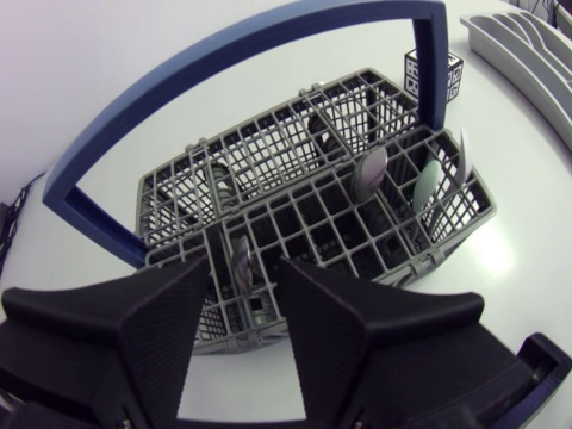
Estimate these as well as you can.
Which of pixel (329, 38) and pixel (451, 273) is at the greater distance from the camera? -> Pixel (329, 38).
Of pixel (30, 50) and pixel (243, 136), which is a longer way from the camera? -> Pixel (30, 50).
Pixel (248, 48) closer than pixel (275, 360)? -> Yes.
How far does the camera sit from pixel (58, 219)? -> 40.4 cm.
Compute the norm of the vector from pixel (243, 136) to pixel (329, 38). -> 36.7 cm.
